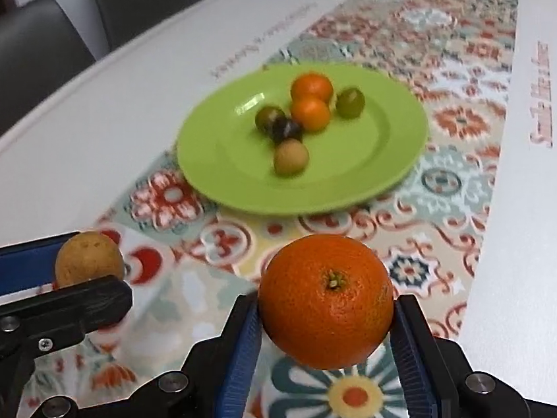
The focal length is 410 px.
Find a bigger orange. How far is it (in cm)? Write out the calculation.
Position in the image: (325, 294)
Edge pixels: (258, 301), (393, 301)
Size in pixels = 393 - 258 = 135 px
Physical size ~ 4.0 cm
Depth = focal length * physical size / size in pixels = 410 * 4.0 / 135 = 12.1 cm
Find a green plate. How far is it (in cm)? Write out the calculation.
Position in the image: (361, 156)
Edge pixels: (177, 144), (427, 134)
Size in pixels = sqrt((427 - 177)**2 + (144 - 134)**2) = 250 px
Physical size ~ 21.6 cm
Depth = focal length * physical size / size in pixels = 410 * 21.6 / 250 = 35.4 cm
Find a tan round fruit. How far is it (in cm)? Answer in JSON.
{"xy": [90, 255], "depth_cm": 12.9}
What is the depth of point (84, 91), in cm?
49.2
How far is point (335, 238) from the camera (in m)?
0.13
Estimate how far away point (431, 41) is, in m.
0.51
